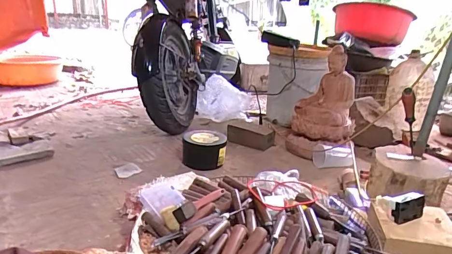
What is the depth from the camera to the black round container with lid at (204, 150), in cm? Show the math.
Edge pixels: (182, 149), (226, 149)
Actual span across the view ≈ 14.7 cm
Span in pixels = 226 - 182 = 44 px
Focal length ≈ 360 px
Distance = focal length * actual span / span in pixels = 360 * 14.7 / 44 = 120.3 cm
